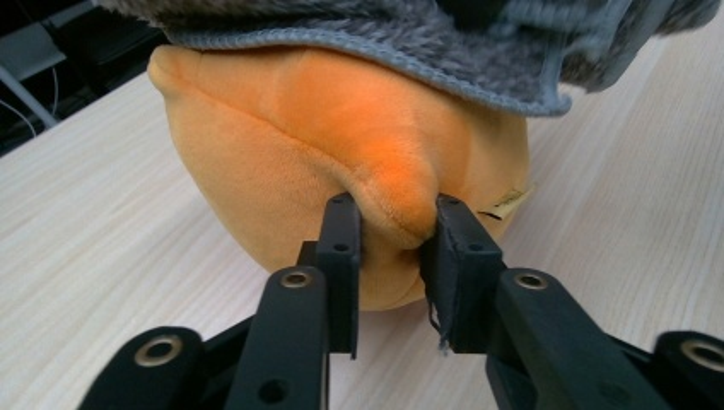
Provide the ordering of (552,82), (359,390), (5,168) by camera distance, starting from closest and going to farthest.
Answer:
1. (552,82)
2. (359,390)
3. (5,168)

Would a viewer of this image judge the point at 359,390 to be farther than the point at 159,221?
No

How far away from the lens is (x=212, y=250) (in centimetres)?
20.7

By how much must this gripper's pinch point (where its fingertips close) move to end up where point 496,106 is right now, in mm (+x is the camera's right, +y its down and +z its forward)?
(32, -38, 2)

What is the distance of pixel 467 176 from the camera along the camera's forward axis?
112 millimetres

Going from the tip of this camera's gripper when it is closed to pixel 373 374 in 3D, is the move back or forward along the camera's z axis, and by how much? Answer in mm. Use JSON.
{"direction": "forward", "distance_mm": 36}

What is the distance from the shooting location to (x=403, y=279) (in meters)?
0.102

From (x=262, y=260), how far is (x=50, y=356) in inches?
5.30

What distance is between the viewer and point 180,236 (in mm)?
218

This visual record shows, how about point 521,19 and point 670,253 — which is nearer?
point 521,19

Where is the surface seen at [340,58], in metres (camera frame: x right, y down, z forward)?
(-0.007, -0.044, 0.112)

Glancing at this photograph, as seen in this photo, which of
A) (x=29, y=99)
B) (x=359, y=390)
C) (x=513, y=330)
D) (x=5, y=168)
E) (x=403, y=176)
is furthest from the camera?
(x=29, y=99)

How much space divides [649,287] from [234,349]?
166 millimetres

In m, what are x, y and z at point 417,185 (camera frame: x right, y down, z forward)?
(0.013, -0.005, 0.091)

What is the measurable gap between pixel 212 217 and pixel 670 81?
0.973ft

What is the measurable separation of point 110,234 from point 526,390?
249 millimetres

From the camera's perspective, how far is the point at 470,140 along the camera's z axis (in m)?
0.118

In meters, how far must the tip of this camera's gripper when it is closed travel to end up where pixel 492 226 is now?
0.047

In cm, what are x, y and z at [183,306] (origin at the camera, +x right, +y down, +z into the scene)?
(-9.0, 5.1, 18.6)

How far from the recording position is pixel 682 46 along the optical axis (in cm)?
25.0

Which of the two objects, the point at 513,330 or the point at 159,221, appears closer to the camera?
the point at 513,330

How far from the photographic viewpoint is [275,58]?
11.9cm

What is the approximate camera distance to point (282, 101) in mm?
117

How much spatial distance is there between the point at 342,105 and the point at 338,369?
10.7 centimetres

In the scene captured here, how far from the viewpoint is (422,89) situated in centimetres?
11.3

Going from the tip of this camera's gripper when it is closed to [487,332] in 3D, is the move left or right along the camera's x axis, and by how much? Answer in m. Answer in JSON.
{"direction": "right", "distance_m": 0.017}

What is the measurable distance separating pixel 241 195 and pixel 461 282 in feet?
0.265
